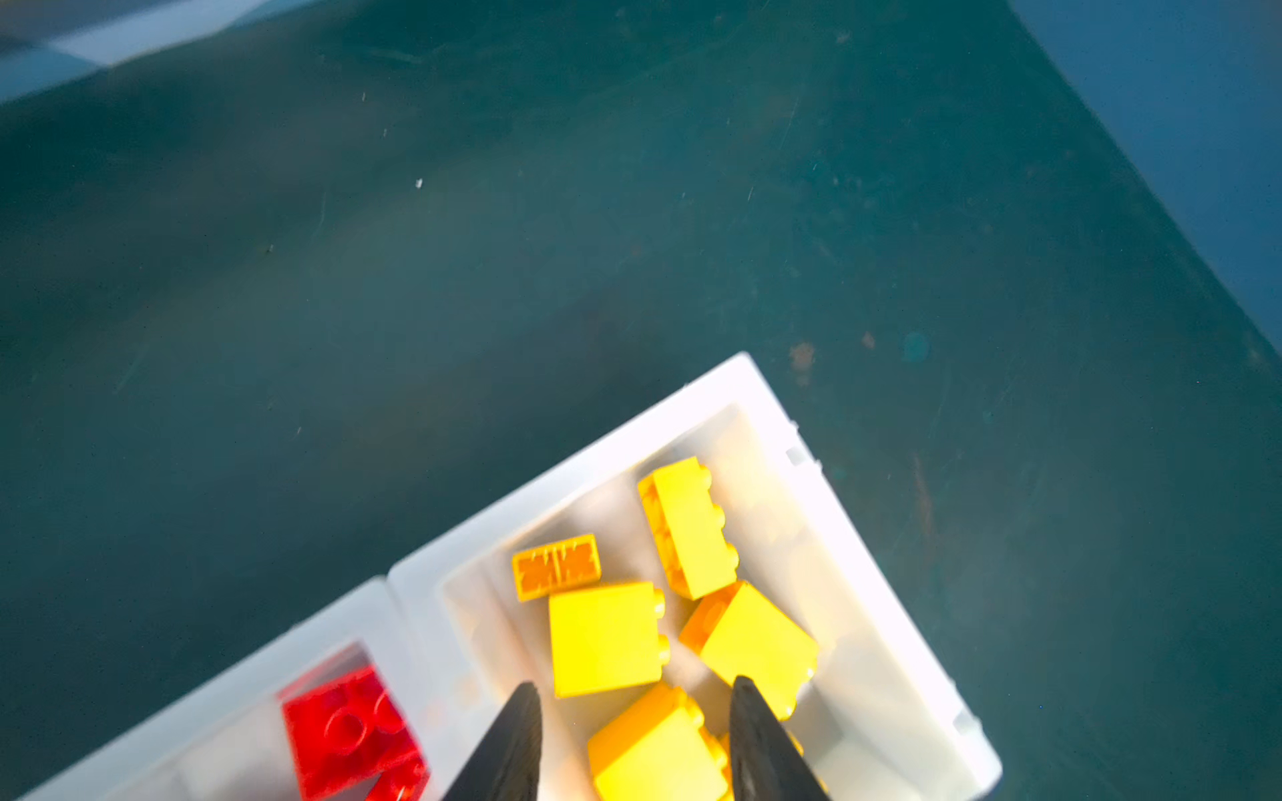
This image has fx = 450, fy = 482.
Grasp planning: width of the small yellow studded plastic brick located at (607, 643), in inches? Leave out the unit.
1.5
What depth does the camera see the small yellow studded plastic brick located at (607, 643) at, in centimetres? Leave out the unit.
16.1
